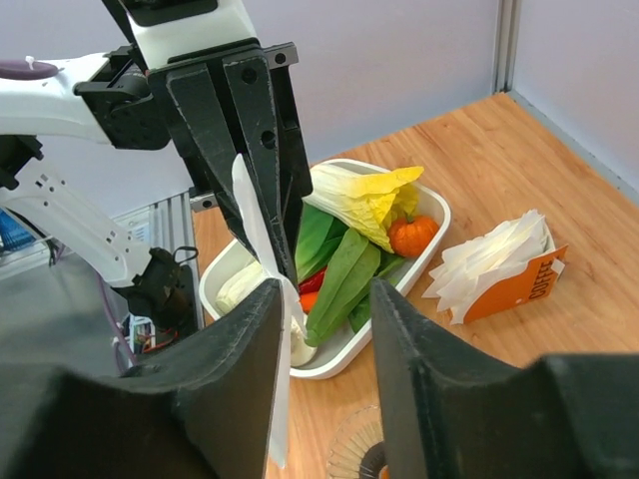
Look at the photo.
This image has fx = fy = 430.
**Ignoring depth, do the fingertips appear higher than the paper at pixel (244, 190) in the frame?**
no

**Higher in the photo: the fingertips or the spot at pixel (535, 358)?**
the fingertips

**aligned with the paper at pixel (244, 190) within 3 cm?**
no

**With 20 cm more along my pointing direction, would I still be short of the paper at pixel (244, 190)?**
no

